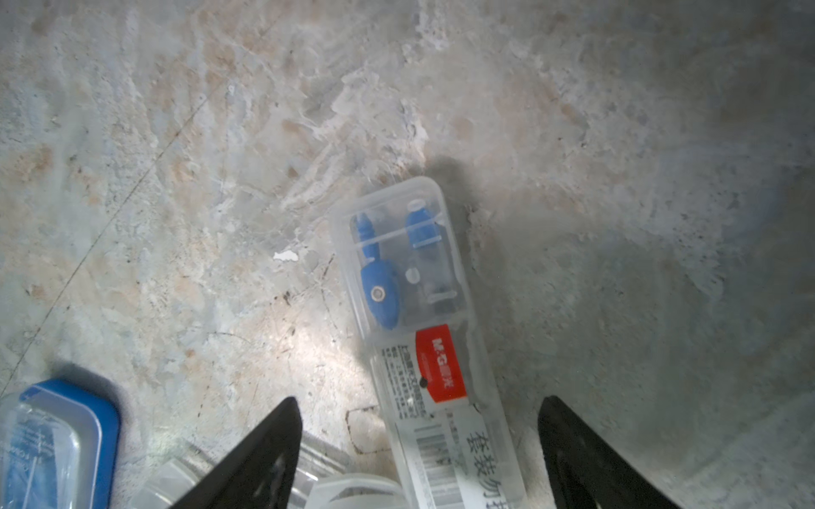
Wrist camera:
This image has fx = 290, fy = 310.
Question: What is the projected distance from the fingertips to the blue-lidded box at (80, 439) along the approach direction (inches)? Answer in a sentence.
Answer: The remaining forward travel before the fingers are even with the blue-lidded box at (80, 439) is 0.7 in.

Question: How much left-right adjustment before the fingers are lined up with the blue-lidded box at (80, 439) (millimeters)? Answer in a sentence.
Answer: The left/right displacement of the blue-lidded box at (80, 439) relative to the tool tip is 151 mm to the left.

